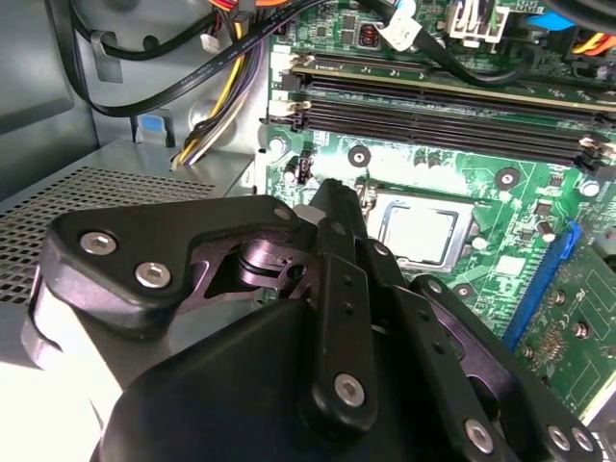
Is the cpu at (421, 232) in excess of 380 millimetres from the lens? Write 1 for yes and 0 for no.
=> 0
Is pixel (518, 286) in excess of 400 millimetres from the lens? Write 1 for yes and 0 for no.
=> 0
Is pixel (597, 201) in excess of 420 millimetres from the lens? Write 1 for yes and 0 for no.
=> 0
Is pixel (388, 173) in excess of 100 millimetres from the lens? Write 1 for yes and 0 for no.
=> 1
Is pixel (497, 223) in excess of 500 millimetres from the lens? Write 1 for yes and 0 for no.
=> 0
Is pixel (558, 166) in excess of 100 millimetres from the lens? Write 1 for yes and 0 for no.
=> 1
